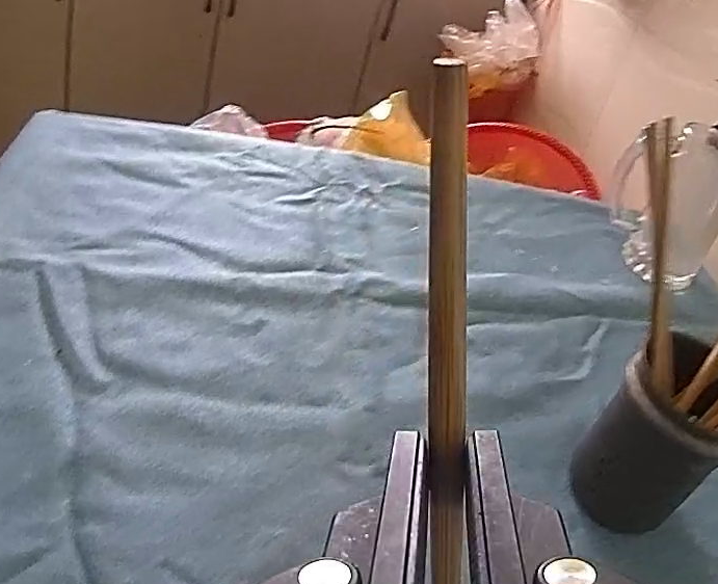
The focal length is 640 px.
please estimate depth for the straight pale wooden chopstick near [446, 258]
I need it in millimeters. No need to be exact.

113 mm.

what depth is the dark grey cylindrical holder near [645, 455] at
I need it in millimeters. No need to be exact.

307 mm.

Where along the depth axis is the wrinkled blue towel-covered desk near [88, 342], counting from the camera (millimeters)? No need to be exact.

364 mm.

